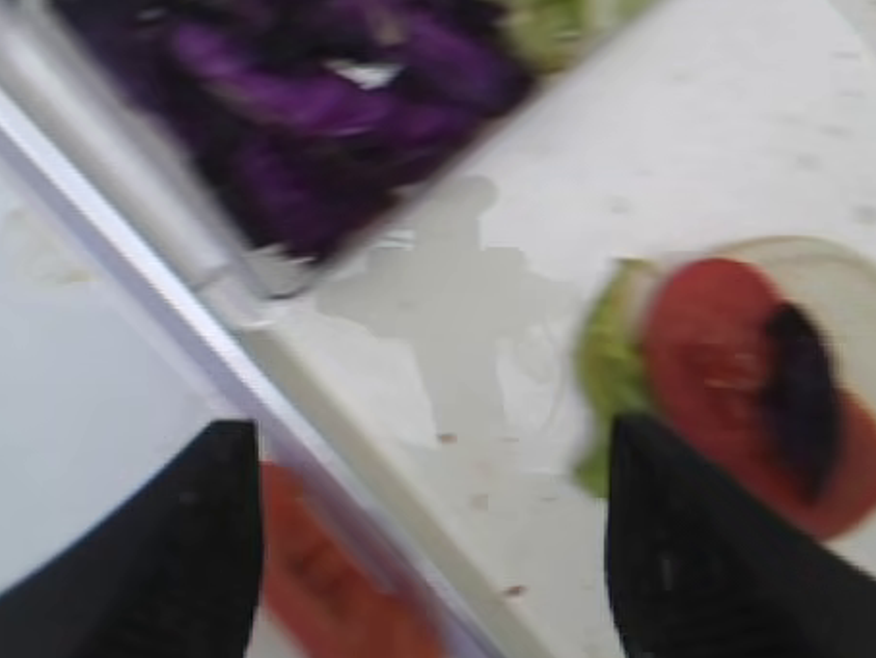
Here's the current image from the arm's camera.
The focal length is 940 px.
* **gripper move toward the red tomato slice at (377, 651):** left 1.5 centimeters / down 14.1 centimeters / forward 12.2 centimeters
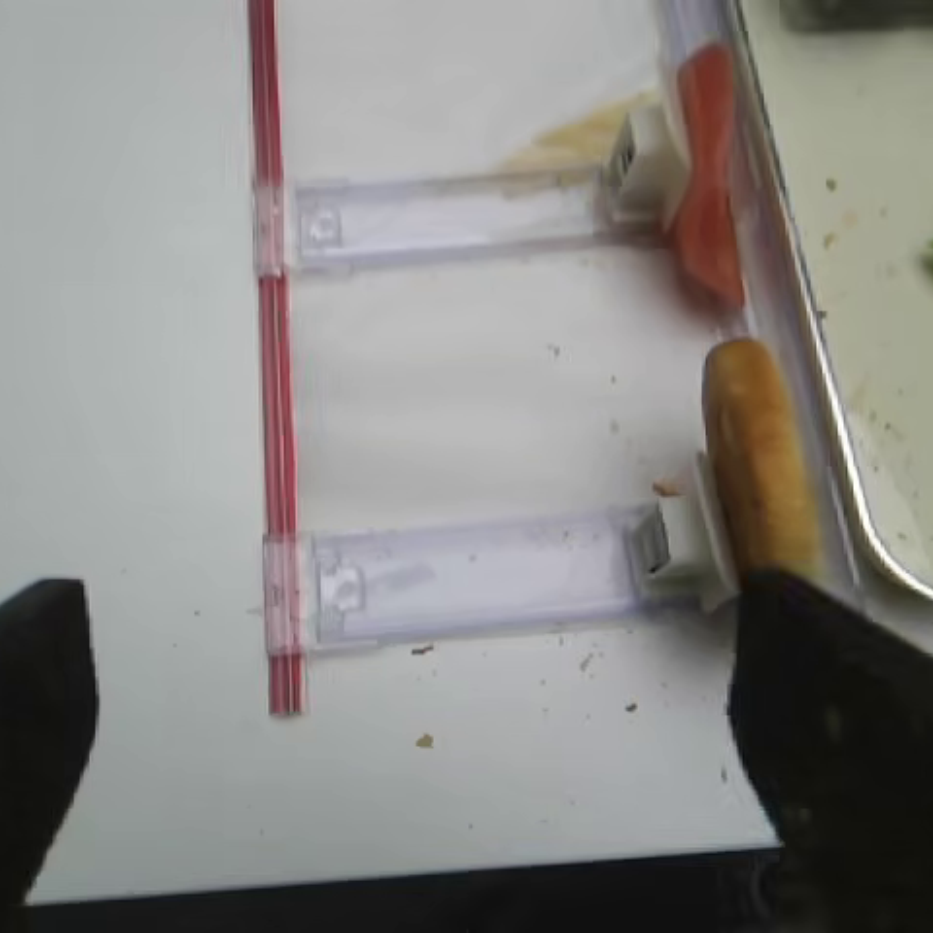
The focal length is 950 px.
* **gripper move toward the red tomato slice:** right 10.1 centimeters / up 1.2 centimeters / forward 22.0 centimeters
